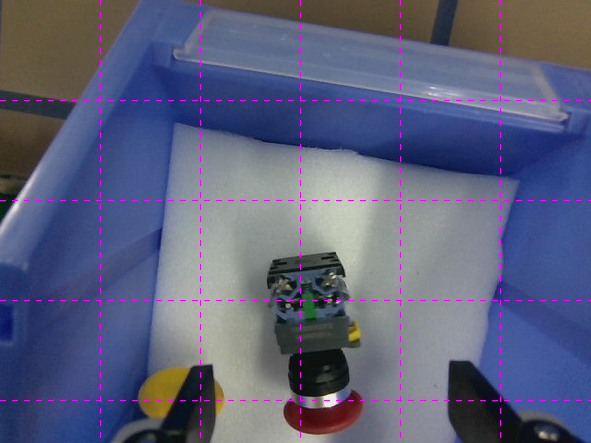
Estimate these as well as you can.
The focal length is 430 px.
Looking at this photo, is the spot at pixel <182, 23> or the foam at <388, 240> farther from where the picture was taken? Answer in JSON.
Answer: {"result": "foam at <388, 240>"}
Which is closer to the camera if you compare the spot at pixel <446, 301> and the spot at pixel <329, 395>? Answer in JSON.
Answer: {"result": "spot at pixel <329, 395>"}
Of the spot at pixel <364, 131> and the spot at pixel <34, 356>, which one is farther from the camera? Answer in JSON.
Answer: {"result": "spot at pixel <364, 131>"}
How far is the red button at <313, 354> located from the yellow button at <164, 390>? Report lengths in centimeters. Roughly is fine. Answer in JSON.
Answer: {"result_cm": 7}
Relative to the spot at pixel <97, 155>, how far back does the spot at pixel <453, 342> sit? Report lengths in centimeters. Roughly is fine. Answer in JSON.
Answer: {"result_cm": 9}
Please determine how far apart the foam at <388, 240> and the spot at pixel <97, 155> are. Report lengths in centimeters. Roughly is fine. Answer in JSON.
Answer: {"result_cm": 14}
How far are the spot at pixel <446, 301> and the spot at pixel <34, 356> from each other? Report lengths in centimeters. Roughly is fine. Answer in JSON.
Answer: {"result_cm": 18}
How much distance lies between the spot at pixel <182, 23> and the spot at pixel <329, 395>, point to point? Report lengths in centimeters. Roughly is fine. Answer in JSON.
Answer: {"result_cm": 17}
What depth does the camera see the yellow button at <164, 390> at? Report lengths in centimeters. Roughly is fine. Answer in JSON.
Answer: {"result_cm": 19}
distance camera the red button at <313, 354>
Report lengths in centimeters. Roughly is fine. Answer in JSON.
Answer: {"result_cm": 19}
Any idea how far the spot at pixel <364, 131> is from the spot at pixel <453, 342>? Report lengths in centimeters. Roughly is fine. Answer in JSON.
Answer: {"result_cm": 12}
